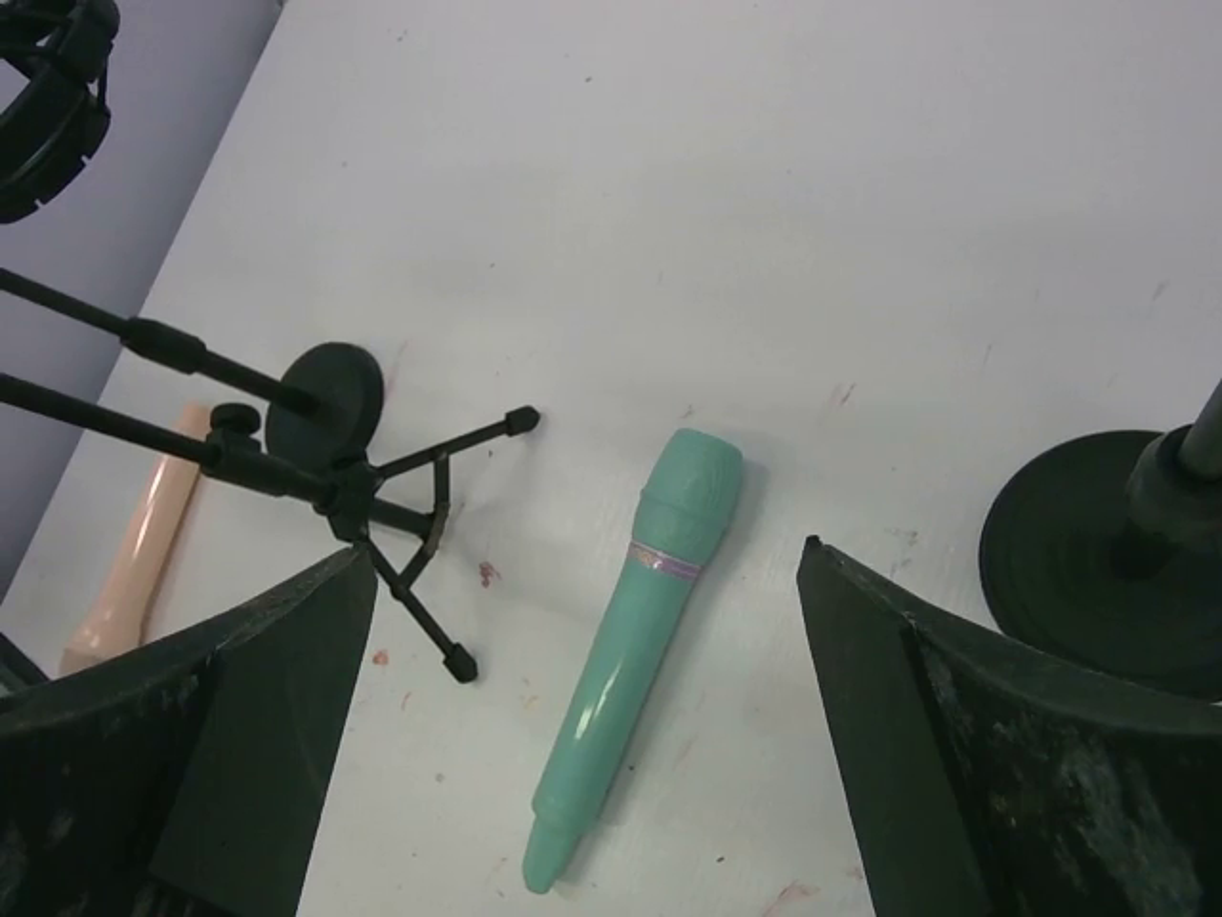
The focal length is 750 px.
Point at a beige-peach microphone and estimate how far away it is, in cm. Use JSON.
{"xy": [111, 631], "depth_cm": 56.2}
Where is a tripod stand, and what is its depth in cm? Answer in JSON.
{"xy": [325, 409], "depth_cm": 54.0}
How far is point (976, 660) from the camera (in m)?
0.086
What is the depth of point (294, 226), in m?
0.656
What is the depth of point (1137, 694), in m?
0.074
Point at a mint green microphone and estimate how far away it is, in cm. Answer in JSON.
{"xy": [690, 497], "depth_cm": 35.4}
